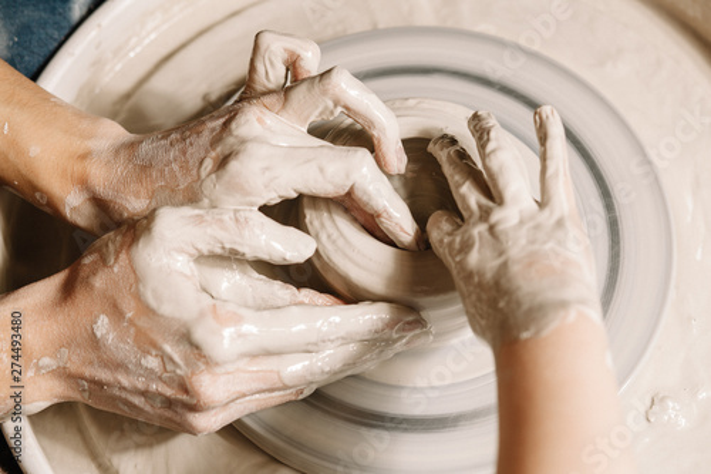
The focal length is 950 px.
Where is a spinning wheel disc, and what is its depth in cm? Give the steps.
Pixel: (607, 219)
Opposite edges: (381, 471), (569, 74)
Apparent span = sqrt((569 - 381)^2 + (471 - 74)^2) = 439 px
Actual span ≈ 23.5 cm
Distance = focal length * actual span / apparent span = 950 * 23.5 / 439 = 50.9 cm
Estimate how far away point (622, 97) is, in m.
0.568
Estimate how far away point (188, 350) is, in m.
0.440
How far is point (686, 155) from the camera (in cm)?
55.2
